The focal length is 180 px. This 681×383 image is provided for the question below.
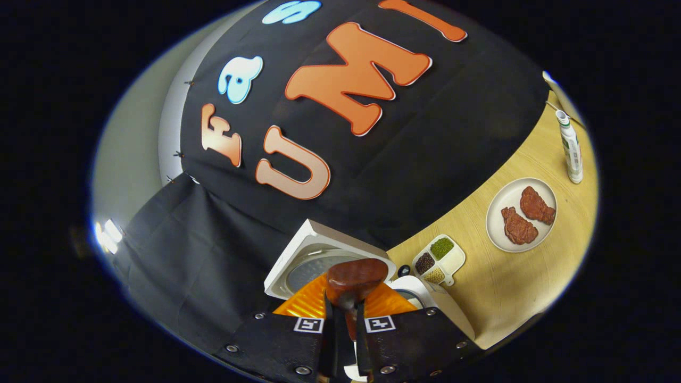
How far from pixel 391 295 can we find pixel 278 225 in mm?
848

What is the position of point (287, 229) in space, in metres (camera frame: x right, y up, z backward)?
(-0.292, -0.204, -0.860)

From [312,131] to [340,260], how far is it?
43.2 cm

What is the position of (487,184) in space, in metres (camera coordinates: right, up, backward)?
(0.453, 0.037, -0.389)

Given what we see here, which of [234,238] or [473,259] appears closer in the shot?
[473,259]

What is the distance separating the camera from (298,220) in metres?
0.803

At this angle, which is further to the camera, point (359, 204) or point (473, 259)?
point (359, 204)

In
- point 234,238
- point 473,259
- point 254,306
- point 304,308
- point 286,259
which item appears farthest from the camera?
point 234,238

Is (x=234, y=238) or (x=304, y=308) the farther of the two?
(x=234, y=238)

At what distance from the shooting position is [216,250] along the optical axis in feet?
2.185

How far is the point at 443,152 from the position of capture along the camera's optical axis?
1.458 ft

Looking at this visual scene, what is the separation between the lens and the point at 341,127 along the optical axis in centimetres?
47.1

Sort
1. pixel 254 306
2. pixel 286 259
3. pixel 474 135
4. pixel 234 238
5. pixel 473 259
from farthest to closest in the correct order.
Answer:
pixel 234 238, pixel 254 306, pixel 474 135, pixel 473 259, pixel 286 259

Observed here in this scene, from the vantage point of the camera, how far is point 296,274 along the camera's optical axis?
0.884 ft

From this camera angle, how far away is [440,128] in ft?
1.296

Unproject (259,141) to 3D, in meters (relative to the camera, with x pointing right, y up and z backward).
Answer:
(-0.306, 0.227, -0.551)

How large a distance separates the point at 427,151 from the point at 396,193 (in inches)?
8.41

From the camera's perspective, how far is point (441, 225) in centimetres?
50.2

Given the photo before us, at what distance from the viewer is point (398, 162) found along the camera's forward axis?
1.698 feet

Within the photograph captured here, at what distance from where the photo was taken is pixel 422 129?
0.416 m

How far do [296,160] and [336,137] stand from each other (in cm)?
18.2

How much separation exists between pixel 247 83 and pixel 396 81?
47.9 centimetres

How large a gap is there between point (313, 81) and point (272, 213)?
2.229 ft
